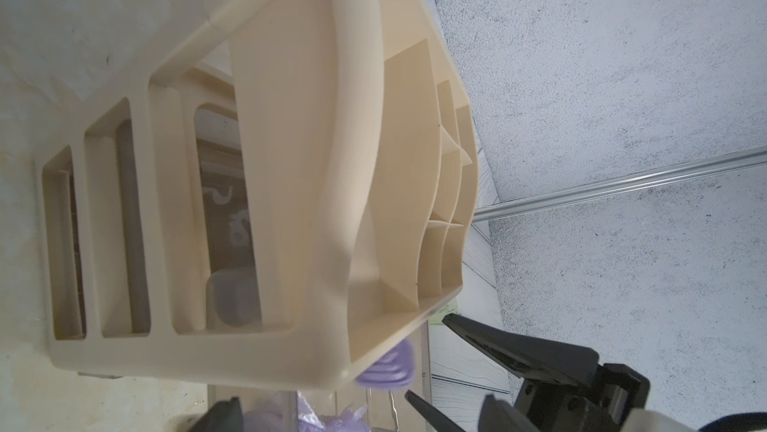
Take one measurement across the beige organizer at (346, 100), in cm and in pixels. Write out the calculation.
True size ≈ 33.5 cm
Edge pixels: (36, 166), (476, 166)
Apparent size = 476 - 36 = 440 px
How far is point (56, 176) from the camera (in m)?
0.226
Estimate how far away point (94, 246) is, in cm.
18.3
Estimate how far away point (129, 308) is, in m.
0.191
